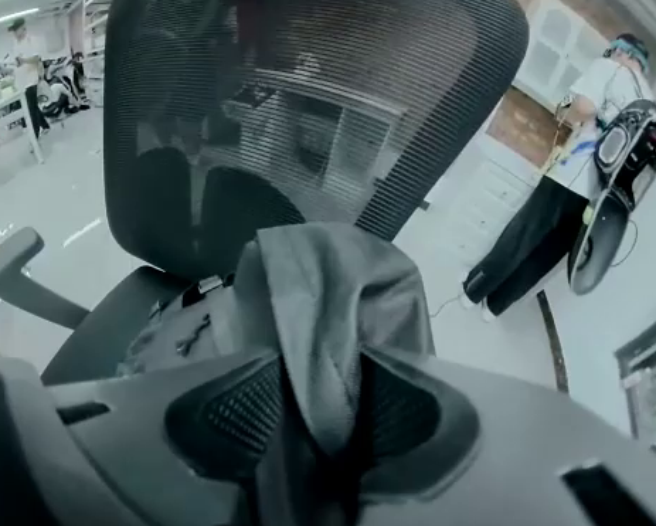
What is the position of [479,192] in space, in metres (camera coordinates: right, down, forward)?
(0.860, -0.381, 1.025)

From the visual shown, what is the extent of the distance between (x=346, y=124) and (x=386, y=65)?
6.8cm

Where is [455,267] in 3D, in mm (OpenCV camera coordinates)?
(877, 42, 1361)

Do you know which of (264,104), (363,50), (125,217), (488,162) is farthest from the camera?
(488,162)

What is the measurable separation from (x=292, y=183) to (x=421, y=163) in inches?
5.43

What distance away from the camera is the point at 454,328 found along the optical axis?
1133 millimetres

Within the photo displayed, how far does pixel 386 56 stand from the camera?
0.141m

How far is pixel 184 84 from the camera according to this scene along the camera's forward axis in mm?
175

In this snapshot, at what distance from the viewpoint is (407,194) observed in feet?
0.680

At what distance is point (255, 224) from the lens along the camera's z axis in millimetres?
260

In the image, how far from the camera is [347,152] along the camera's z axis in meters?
0.201

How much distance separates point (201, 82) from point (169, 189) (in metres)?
0.152

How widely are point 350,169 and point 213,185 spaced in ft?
0.564

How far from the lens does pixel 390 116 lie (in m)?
0.174

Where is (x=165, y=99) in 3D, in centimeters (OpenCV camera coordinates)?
(-21.1, -20.5, 18.6)

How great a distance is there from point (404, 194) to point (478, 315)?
1.342m

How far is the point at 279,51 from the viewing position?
15.1 cm

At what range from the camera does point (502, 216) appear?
3.387 feet

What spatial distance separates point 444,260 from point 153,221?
61.97 inches

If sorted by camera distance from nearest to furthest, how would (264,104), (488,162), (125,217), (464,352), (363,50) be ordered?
(363,50)
(264,104)
(125,217)
(488,162)
(464,352)

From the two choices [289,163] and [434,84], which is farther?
[289,163]

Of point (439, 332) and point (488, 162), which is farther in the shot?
point (439, 332)

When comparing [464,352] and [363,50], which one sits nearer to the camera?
[363,50]
